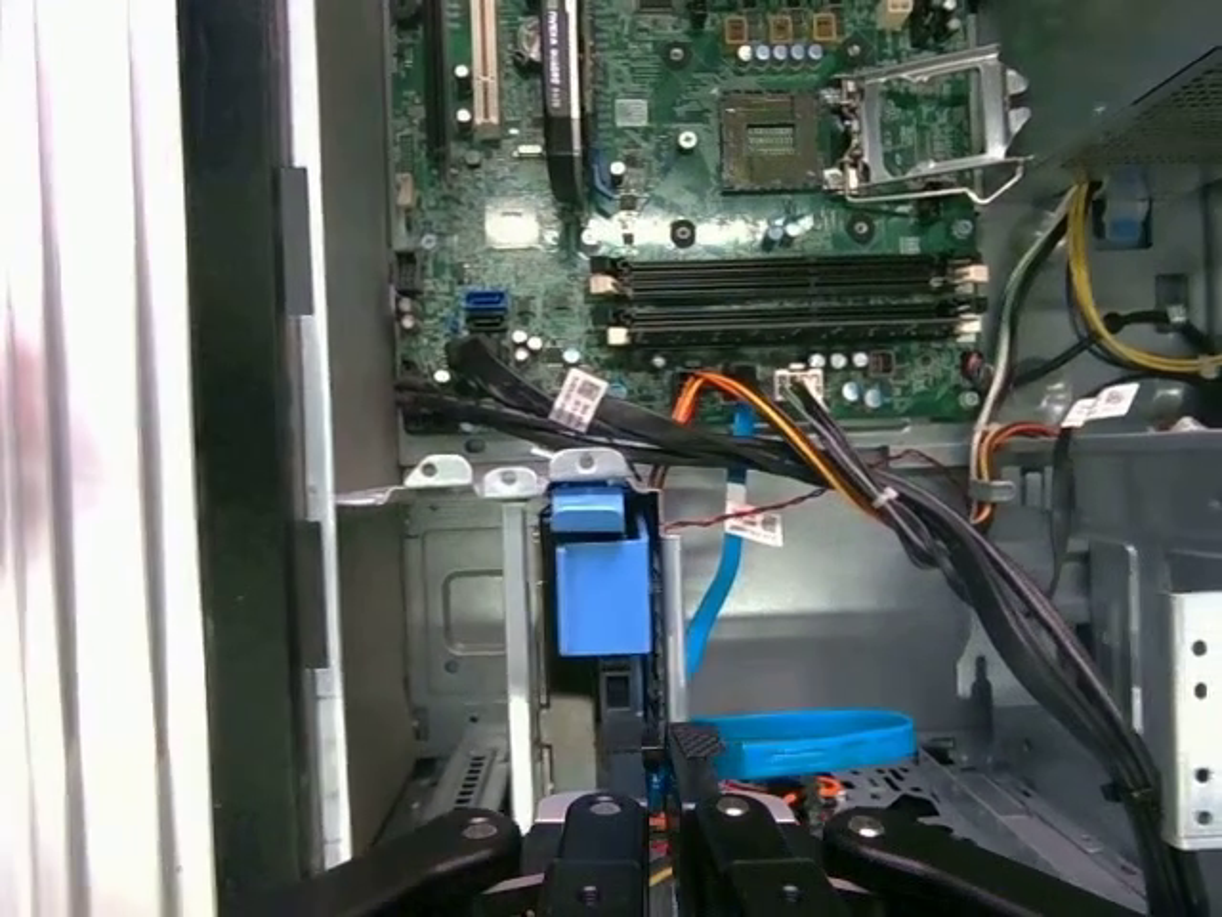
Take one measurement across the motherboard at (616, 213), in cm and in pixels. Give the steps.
Real span ≈ 24.3 cm
Opposite edges: (396, 213), (974, 213)
Span in the image = 974 − 396 = 578 px
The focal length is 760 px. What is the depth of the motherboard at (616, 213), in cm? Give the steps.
Distance = focal length × real span ÷ span in the image = 760 × 24.3 ÷ 578 = 32.0 cm
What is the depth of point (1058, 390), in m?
0.327
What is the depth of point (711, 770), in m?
0.135
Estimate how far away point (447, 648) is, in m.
0.328
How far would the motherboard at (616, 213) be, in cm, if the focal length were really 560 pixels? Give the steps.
Distance = focal length × real span ÷ span in the image = 560 × 24.3 ÷ 578 = 23.5 cm
